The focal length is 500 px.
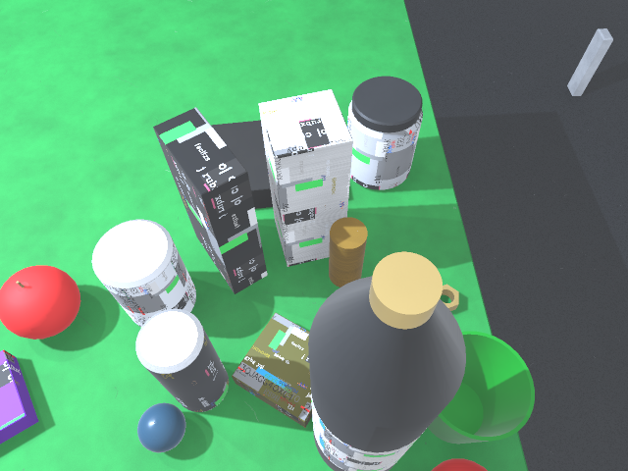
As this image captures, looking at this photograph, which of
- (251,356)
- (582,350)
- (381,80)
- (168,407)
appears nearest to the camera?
(168,407)

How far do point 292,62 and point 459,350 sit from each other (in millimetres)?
603

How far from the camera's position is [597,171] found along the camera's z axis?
1.576 meters

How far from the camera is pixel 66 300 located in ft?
1.632

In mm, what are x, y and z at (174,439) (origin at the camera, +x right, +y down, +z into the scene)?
(-125, 182, 444)

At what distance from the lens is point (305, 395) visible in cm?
46.6

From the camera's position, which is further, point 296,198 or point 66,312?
point 66,312

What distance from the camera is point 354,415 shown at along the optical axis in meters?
0.257

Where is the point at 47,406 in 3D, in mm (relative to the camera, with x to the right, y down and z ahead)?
(-263, 169, 490)

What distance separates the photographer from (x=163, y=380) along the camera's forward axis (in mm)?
392

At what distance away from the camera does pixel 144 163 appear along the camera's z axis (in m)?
0.656

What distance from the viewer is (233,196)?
16.62 inches

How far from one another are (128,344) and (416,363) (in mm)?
382

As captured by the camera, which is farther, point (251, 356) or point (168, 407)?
point (251, 356)

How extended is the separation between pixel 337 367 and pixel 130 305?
0.947ft

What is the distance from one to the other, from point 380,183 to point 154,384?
341 mm

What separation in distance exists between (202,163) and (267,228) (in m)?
0.196

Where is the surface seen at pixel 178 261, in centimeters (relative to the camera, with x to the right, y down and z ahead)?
(-13.1, 2.5, 47.8)

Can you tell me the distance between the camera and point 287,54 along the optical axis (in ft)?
2.527

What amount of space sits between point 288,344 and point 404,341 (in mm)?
281

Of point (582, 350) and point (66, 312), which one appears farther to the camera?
point (582, 350)

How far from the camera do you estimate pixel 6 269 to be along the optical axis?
0.573 meters

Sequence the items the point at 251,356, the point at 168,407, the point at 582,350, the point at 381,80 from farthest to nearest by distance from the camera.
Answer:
the point at 582,350
the point at 381,80
the point at 251,356
the point at 168,407
